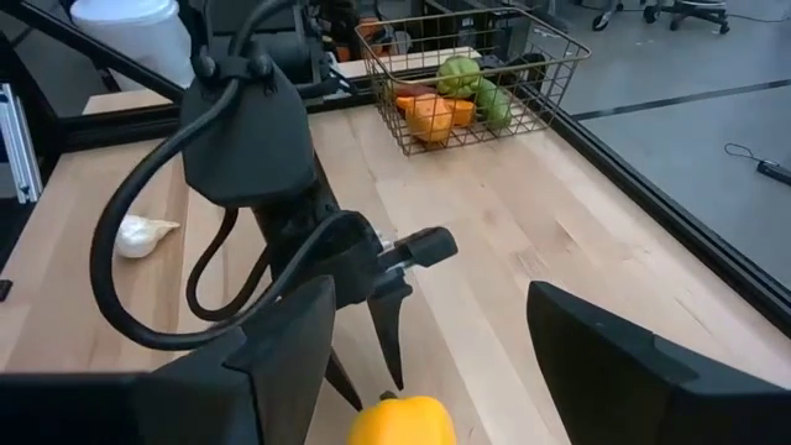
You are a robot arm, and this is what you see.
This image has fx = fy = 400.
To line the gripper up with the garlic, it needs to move 28.2 cm to the left.
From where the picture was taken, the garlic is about 41.8 cm away.
